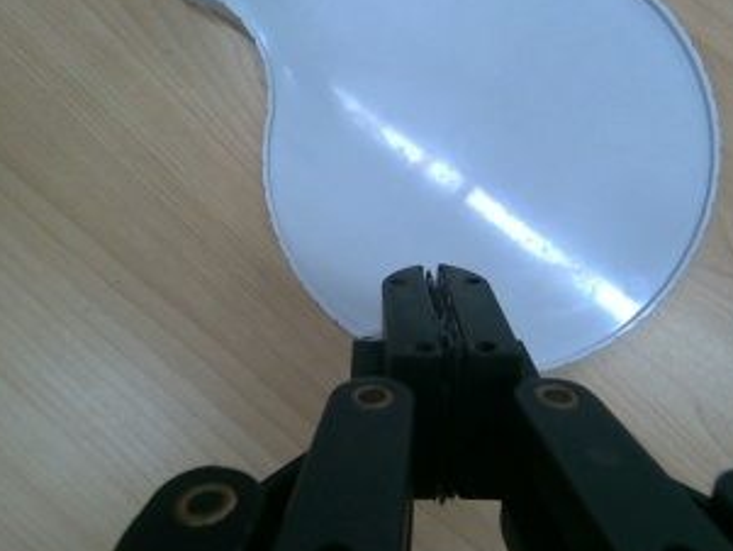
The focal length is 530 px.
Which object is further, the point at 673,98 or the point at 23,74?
the point at 23,74

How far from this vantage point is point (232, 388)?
0.726 feet

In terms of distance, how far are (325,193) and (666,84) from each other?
0.434 feet

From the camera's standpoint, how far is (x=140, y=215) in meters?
0.230

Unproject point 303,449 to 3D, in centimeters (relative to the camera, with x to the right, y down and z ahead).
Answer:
(-2.6, 7.1, 21.6)

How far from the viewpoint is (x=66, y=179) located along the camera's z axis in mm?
236

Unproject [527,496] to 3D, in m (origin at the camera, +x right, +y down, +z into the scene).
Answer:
(0.022, 0.030, 0.070)

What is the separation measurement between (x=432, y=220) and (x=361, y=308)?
4.2 cm

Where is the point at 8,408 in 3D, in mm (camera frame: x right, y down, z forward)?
(-157, 58, 236)

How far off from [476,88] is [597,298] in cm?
9.0

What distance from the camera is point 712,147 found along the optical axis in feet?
0.608

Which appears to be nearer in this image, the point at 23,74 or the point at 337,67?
the point at 337,67

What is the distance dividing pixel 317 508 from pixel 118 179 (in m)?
0.217

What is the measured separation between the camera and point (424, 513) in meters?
0.208

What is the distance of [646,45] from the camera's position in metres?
0.191

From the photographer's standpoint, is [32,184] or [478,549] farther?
[32,184]

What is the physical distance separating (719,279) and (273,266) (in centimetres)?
17.4

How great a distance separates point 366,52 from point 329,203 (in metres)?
0.060

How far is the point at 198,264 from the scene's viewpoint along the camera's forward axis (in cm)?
22.5

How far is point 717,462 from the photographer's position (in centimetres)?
19.3

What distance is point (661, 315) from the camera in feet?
0.650
